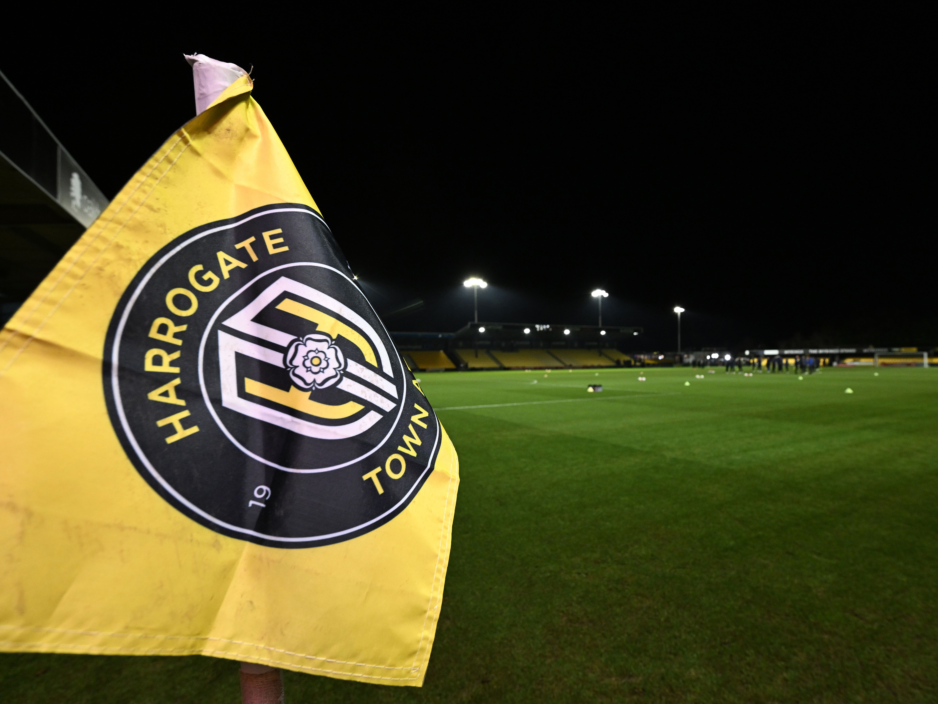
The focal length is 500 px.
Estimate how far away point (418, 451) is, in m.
0.384
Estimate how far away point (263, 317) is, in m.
0.362
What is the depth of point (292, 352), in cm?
36.5
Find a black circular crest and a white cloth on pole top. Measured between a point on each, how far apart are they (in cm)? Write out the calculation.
Black circular crest: at (266, 384), depth ≈ 36.0 cm
White cloth on pole top: at (211, 78), depth ≈ 35.9 cm
Offset across the image ≈ 22.3 cm
Depth offset = 36.0 - 35.9 = 0.1 cm
Total distance = √(offset across the image² + depth offset²) = √(22.3² + 0.1²) = 22.3 cm
